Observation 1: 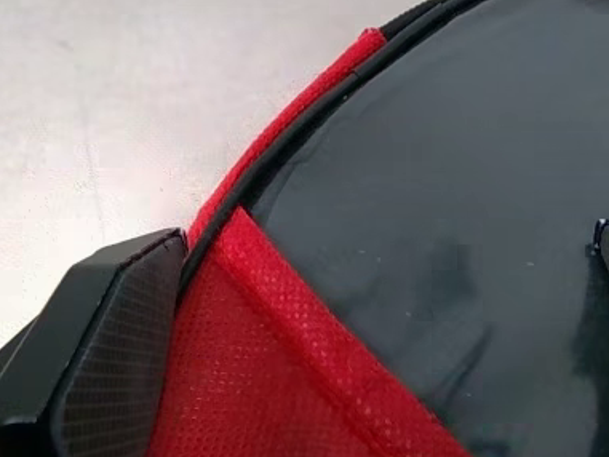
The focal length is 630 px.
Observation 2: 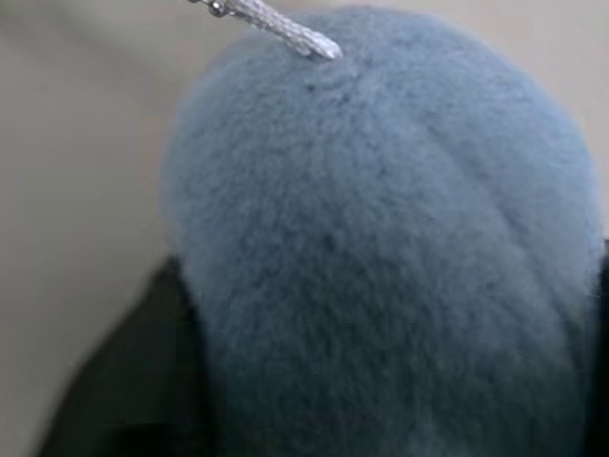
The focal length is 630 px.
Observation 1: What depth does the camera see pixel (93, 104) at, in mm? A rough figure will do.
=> 138 millimetres
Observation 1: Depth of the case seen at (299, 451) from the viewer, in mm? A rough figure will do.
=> 88 millimetres
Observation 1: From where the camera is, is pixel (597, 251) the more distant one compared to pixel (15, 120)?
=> No
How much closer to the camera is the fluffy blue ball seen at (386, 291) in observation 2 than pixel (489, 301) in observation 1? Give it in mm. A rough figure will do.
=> 35 millimetres
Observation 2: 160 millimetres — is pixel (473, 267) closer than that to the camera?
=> Yes
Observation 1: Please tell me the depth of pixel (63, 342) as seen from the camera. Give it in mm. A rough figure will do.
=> 69 millimetres
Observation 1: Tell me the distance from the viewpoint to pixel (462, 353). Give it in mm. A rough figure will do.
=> 97 millimetres
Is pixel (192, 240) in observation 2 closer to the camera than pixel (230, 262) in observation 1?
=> Yes
